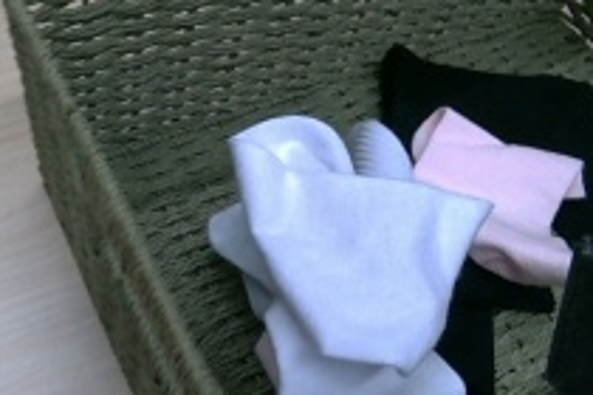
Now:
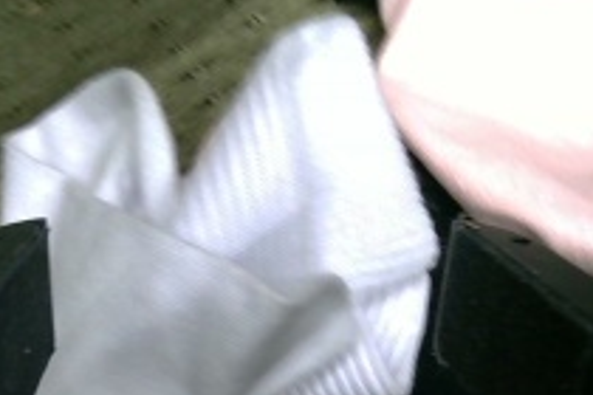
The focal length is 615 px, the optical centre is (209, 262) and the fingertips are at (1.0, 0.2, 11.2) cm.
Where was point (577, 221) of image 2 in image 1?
[528, 246]
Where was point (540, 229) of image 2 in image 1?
[508, 248]
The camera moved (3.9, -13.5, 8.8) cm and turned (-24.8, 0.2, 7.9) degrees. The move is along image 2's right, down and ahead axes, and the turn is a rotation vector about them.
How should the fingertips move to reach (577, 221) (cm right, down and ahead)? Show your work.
In image 1: (528, 246)
Lens distortion: small
Without the rotation = (528, 246) rotated by (24.8, -0.2, -7.9) degrees = (541, -93)
Parallax in y = -93 - 221 = -314 px
Pixels from centre = -93 - 262 = -355 px
Depth = (focal length × move down - pixels from centre × move ahead) / parallax = (615 × (-13.5) - (-355) × 8.8) / (-314) = (-8302.5 - (-3124)) / (-314) = -5178.5 / (-314) = 16.5 cm
Right of the camera = (x - centre x) × depth / focal length = (577 - 209) × 16.5 / 615 = 9.9 cm
Down from the camera = (y - centre y) × depth / focal length = (221 - 262) × 16.5 / 615 = -1.1 cm
Offset = (right, down, depth) - fingertips = (9.9, -1.1, 16.5) - (1.0, 0.2, 11.2) = (8.9, -1.3, 5.3) cm
Between the fingers? no
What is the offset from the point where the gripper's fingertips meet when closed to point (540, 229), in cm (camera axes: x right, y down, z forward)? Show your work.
In image 1: (508, 248)
Lens distortion: small
Without the rotation = (508, 248) rotated by (24.8, -0.2, -7.9) degrees = (519, -88)
Parallax in y = -88 - 229 = -317 px
Pixels from centre = -88 - 262 = -350 px
Depth = (focal length × move down - pixels from centre × move ahead) / parallax = (615 × (-13.5) - (-350) × 8.8) / (-317) = (-8302.5 - (-3080)) / (-317) = -5222.5 / (-317) = 16.5 cm
Right of the camera = (x - centre x) × depth / focal length = (540 - 209) × 16.5 / 615 = 8.9 cm
Down from the camera = (y - centre y) × depth / focal length = (229 - 262) × 16.5 / 615 = -0.9 cm
Offset = (right, down, depth) - fingertips = (8.9, -0.9, 16.5) - (1.0, 0.2, 11.2) = (7.9, -1.1, 5.3) cm
Between the fingers? no
